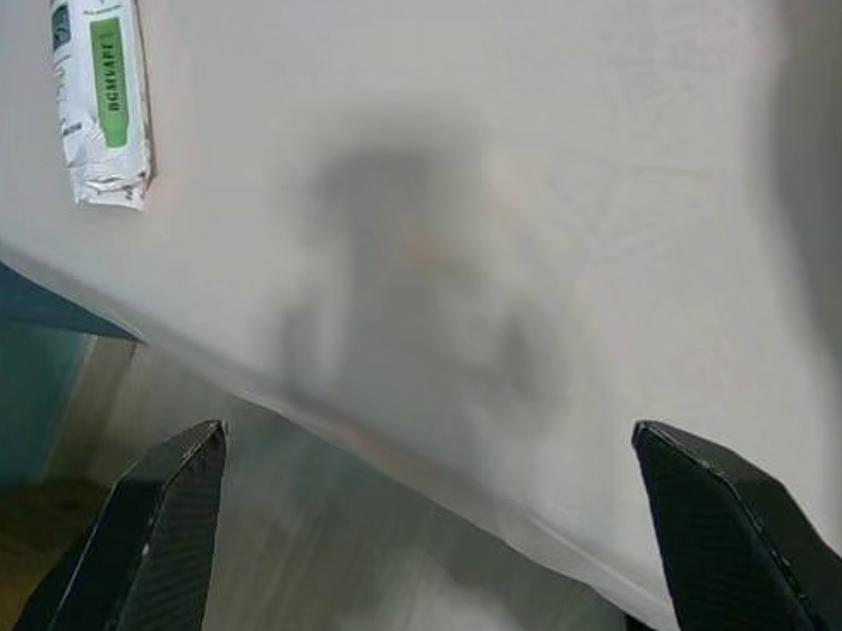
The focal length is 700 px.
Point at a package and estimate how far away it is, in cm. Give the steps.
Position in the image: (95, 28)
Edge pixels: (57, 84), (144, 76)
Size in pixels = sqrt((144 - 57)^2 + (84 - 76)^2) = 87 px
Actual size ≈ 4.4 cm
Distance = focal length * actual size / size in pixels = 700 * 4.4 / 87 = 35.4 cm
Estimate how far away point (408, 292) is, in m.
0.26
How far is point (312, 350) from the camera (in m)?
0.28
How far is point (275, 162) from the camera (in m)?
0.30
